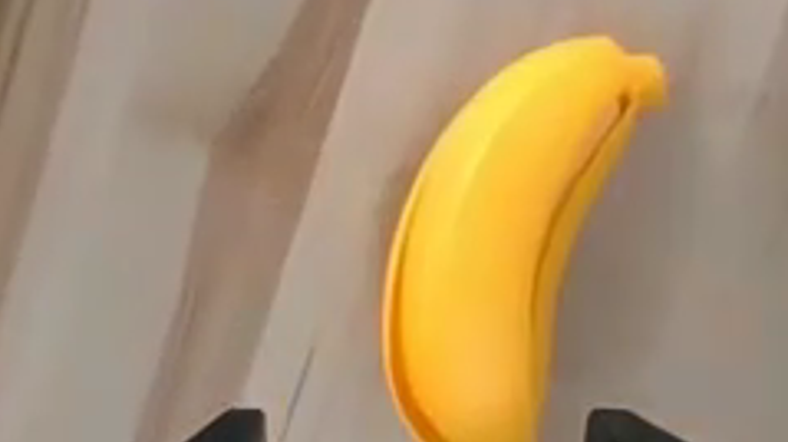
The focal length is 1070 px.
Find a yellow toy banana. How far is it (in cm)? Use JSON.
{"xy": [502, 268], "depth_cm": 21.0}
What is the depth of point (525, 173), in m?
0.209
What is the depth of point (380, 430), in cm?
25.4
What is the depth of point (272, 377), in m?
0.252
